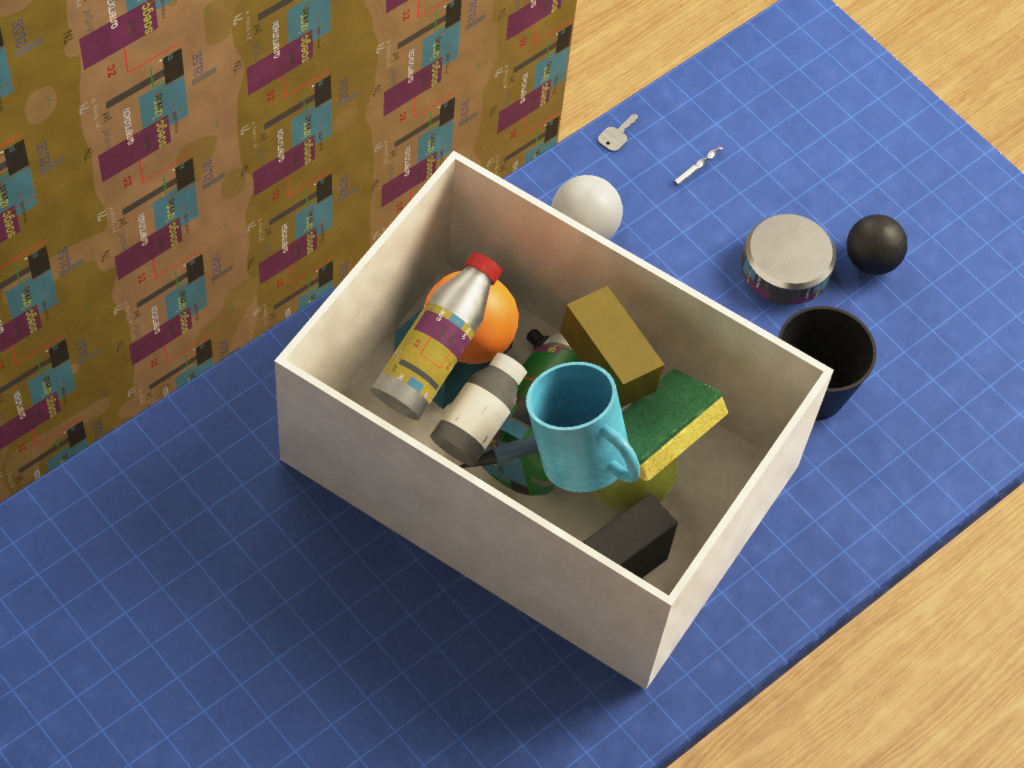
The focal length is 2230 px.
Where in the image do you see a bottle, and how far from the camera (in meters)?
(437, 339), 1.826 meters

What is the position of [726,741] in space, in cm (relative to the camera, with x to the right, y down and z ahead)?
(26.4, 44.0, 274.2)

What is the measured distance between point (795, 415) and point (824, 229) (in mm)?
320

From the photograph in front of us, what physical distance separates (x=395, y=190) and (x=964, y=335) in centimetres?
89.8

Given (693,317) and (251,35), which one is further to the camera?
(251,35)

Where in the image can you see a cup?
(834, 349)

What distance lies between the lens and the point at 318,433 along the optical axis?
73.72 inches

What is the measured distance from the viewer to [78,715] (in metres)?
1.831

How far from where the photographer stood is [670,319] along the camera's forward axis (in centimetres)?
192.1

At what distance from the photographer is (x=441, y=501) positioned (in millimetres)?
1831

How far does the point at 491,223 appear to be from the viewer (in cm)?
197.4

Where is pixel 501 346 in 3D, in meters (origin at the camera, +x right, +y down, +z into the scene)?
(-0.009, -0.032, 1.903)

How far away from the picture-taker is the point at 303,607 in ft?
6.208

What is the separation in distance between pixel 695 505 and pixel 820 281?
25.4 cm

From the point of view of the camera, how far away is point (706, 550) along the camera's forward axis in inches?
69.04

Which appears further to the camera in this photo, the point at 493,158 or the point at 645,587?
the point at 493,158

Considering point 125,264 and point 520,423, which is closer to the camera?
point 520,423

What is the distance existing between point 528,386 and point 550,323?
0.466 feet

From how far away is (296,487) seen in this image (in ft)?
6.395
